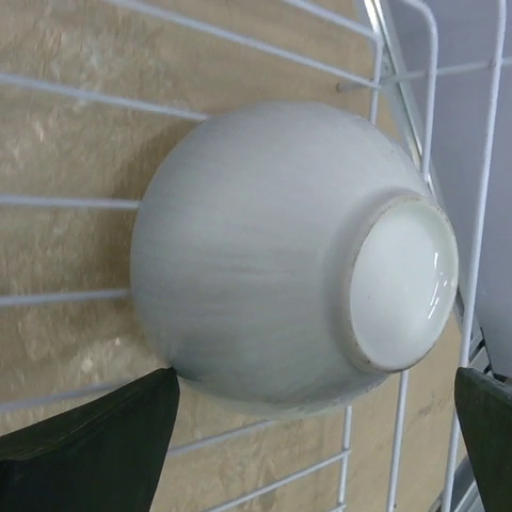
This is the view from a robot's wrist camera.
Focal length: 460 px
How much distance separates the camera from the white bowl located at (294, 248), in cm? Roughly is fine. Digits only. 12
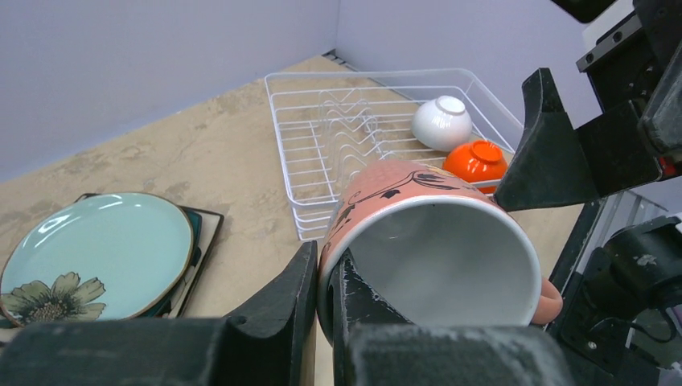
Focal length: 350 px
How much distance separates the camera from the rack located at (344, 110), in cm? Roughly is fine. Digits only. 75
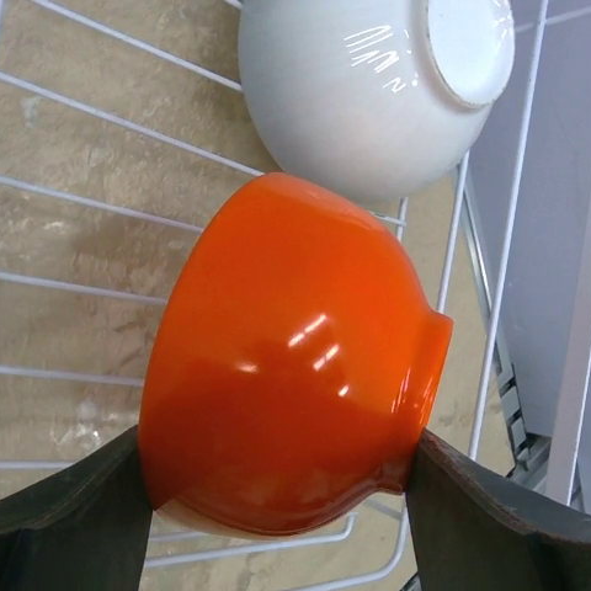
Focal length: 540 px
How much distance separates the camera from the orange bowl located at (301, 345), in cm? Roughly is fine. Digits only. 11
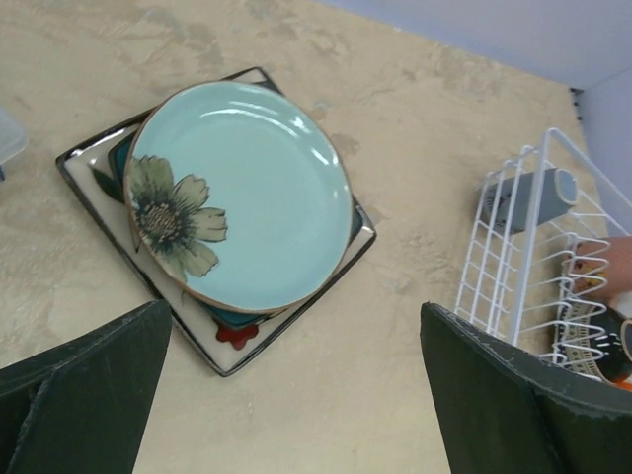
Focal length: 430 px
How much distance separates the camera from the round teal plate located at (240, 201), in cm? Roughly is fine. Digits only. 36
